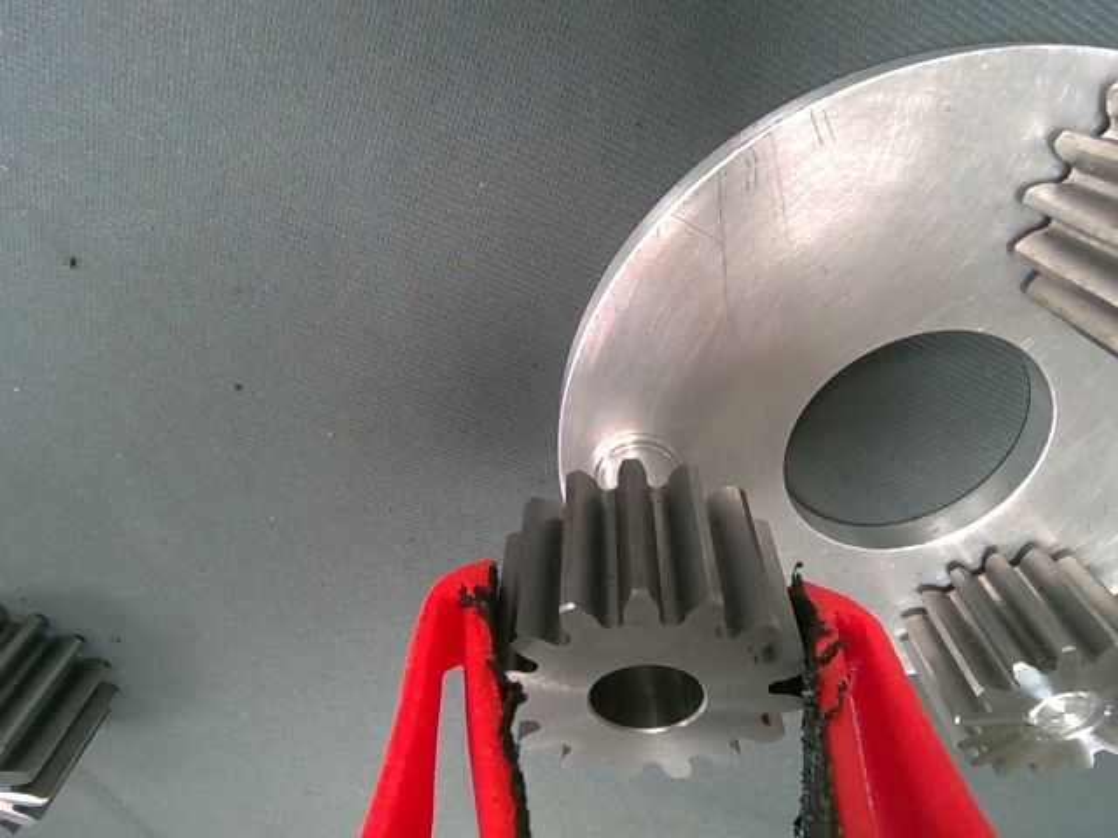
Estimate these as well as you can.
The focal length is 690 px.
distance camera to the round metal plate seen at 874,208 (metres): 0.108
